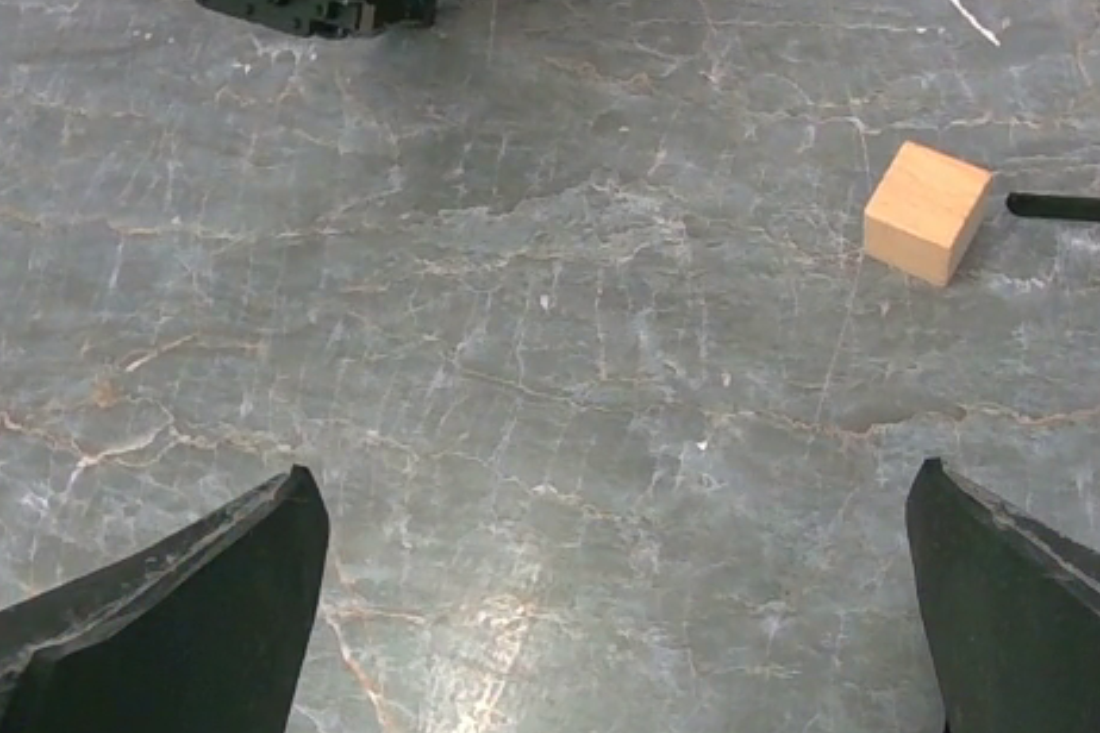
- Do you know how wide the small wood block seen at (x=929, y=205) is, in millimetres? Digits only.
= 32
